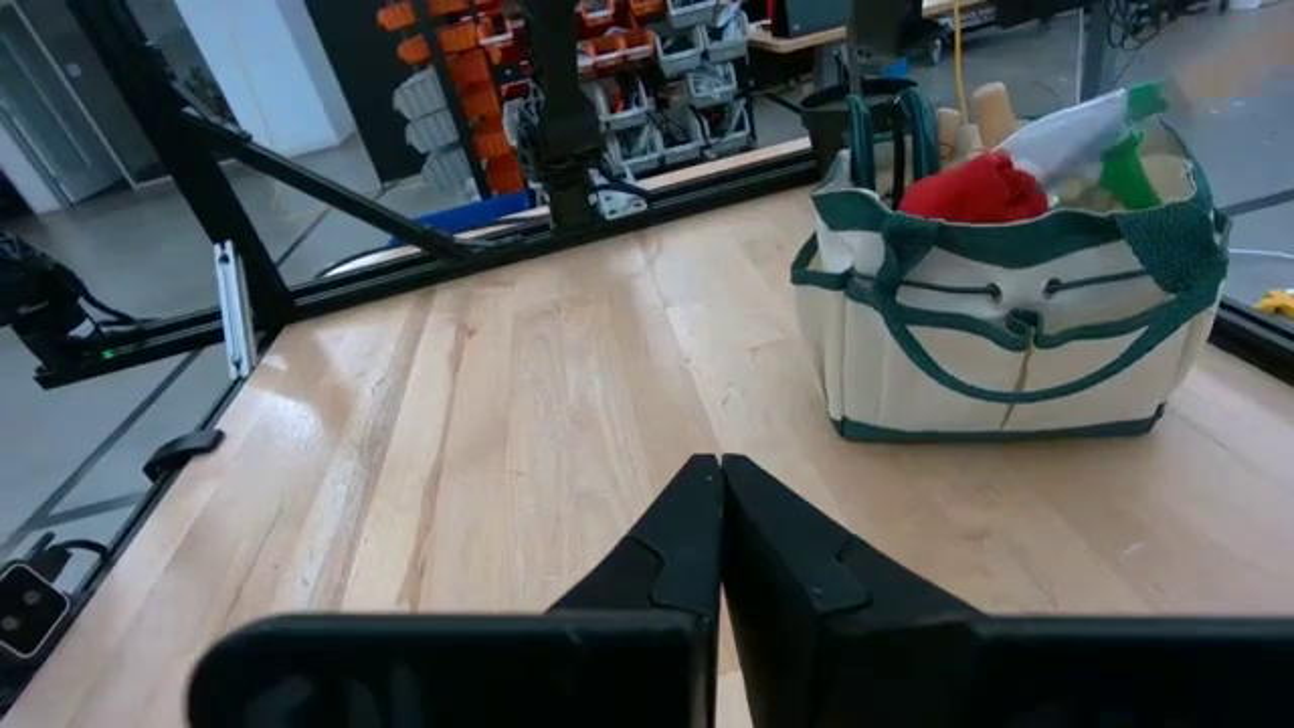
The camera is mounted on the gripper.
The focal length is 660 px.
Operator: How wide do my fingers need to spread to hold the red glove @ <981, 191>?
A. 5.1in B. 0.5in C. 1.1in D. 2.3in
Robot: C
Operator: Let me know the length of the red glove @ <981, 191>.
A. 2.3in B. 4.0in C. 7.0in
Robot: A
